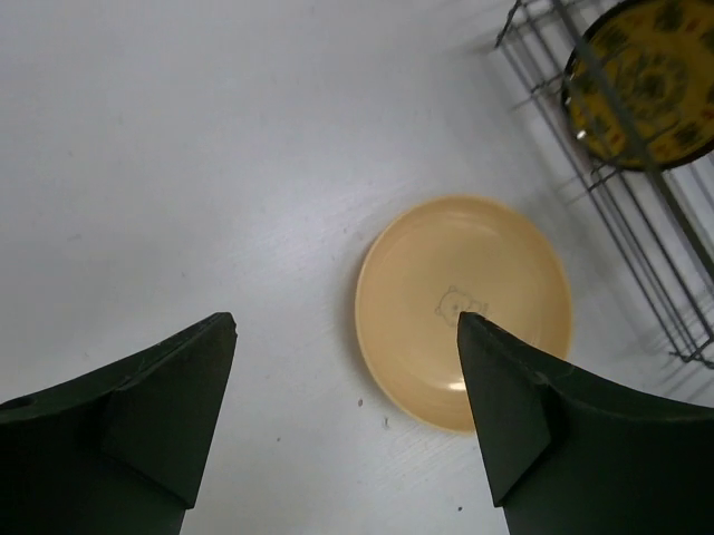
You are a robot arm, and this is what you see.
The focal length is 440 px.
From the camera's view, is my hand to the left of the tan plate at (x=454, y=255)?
yes
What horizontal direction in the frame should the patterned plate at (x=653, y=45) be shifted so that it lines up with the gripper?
left
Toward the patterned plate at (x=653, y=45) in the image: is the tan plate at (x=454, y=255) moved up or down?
up
